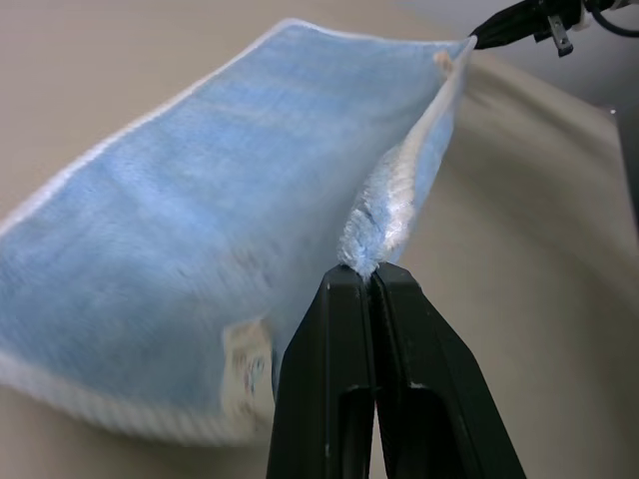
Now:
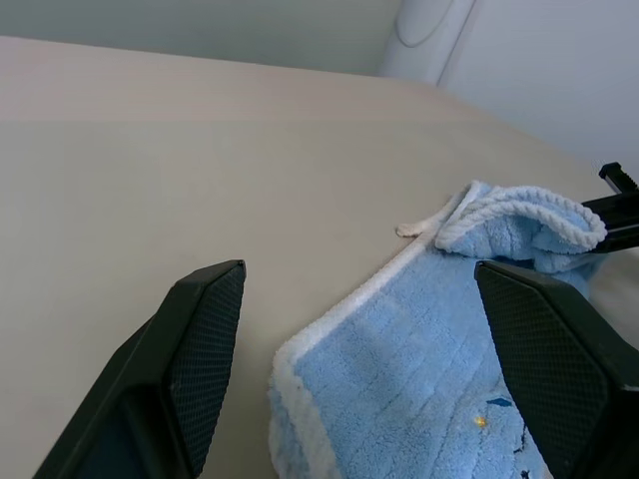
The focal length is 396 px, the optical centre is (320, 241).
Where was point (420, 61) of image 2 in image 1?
out of view
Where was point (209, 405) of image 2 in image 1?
on the gripper
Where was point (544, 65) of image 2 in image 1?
out of view
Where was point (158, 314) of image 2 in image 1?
on the gripper
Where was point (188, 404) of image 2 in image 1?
on the gripper
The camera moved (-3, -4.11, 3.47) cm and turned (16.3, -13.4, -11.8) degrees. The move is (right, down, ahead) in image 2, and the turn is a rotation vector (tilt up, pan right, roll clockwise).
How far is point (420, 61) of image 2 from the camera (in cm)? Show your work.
Match in image 1: out of view, so can't triangulate
Depth ≈ 94.2 cm
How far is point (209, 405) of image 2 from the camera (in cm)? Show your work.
Match in image 1: it moves with the camera, so can't triangulate
Depth ≈ 7.5 cm
